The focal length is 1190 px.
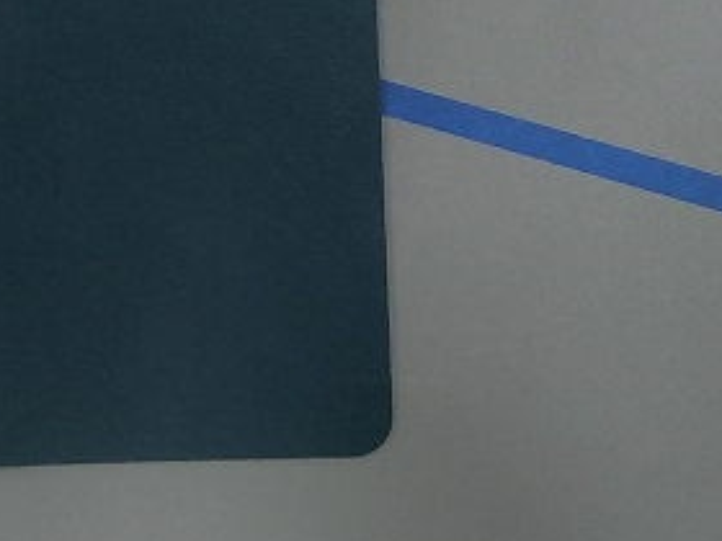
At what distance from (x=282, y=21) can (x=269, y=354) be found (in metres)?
0.098

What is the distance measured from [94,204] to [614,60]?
158 millimetres

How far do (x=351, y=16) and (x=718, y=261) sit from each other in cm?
12.9

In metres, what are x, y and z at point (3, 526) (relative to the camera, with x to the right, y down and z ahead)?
(-0.105, 0.076, 0.369)

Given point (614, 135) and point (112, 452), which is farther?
point (112, 452)

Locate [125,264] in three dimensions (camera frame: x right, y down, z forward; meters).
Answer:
(-0.069, -0.002, 0.357)

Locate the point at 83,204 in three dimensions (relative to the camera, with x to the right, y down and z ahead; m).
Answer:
(-0.081, -0.020, 0.356)

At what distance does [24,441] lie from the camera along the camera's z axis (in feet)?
1.199

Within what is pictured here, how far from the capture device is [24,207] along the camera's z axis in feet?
1.173

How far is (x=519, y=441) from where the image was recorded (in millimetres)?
353

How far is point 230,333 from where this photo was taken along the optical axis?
35.6cm

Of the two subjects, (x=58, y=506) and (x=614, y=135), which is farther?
(x=58, y=506)

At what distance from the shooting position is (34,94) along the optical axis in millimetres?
354

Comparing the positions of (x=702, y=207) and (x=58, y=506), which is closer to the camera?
(x=702, y=207)

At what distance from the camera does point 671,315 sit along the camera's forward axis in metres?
0.345

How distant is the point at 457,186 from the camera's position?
347mm

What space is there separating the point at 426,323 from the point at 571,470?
6.1 cm

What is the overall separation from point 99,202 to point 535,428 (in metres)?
0.144

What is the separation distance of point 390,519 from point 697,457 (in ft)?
0.303

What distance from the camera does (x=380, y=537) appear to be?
0.360 metres

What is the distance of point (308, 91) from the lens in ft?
1.137
